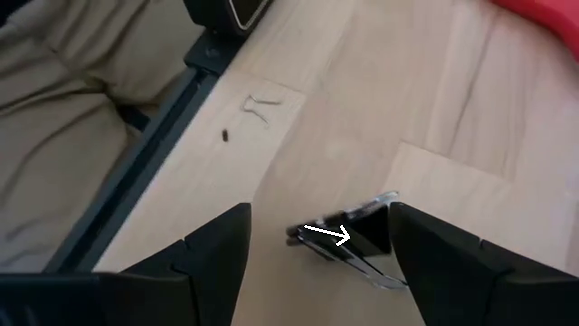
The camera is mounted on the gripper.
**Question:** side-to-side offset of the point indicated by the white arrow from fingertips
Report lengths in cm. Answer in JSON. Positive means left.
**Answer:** {"left_cm": -0.9}

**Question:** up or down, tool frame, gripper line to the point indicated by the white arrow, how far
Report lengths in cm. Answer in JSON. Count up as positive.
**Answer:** {"up_cm": -0.3}

